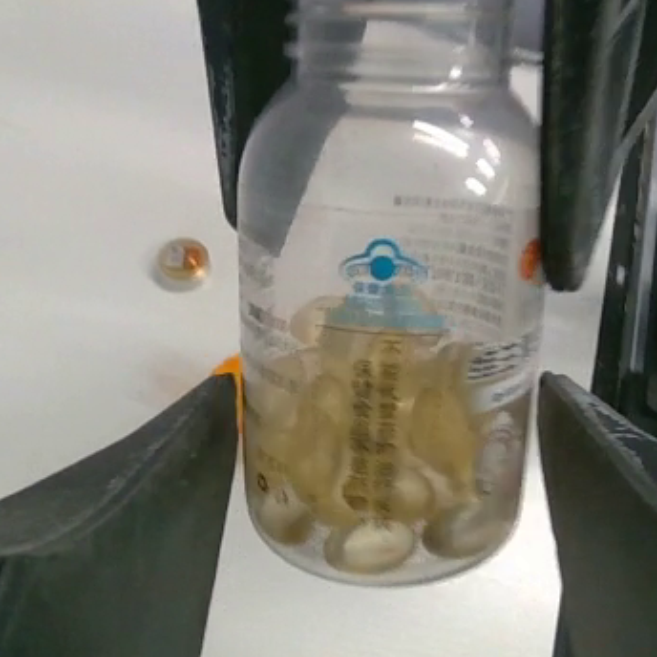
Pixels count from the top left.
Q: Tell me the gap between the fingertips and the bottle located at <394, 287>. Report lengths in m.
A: 0.047
